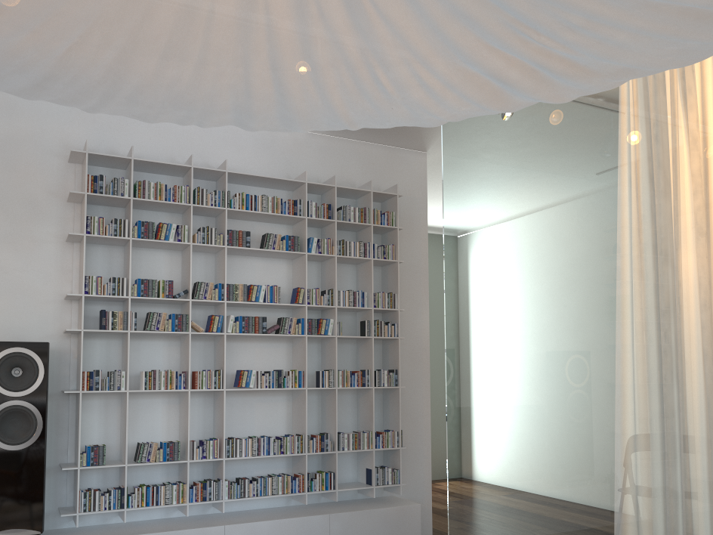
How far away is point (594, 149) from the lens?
5.54 feet

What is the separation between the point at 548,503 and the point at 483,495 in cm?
28

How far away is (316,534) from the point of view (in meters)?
3.82

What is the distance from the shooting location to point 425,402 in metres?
4.71

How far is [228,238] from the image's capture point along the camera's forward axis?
13.2 ft

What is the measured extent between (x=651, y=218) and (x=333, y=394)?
293 centimetres

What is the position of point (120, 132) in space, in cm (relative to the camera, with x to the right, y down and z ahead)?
(-139, -79, 402)

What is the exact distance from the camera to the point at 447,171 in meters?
2.26

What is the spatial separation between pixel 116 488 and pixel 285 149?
92.4 inches

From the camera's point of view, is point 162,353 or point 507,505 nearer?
point 507,505

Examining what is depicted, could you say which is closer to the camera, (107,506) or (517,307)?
(517,307)

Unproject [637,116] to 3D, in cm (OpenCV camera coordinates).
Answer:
(65, -35, 158)

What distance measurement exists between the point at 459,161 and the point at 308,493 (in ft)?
8.34

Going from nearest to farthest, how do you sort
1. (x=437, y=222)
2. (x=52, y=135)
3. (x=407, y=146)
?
(x=52, y=135) < (x=407, y=146) < (x=437, y=222)

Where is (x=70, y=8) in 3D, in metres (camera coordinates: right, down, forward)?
(-0.23, -0.21, 0.56)

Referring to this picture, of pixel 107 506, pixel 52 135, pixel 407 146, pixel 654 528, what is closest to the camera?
pixel 654 528

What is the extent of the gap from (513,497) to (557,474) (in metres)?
0.19

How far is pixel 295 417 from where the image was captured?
418 centimetres

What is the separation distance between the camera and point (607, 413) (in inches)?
62.0

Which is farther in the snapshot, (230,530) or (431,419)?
(431,419)

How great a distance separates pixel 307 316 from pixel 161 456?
3.90 ft

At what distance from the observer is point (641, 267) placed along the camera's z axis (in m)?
1.53

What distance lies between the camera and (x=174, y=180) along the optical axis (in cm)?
412
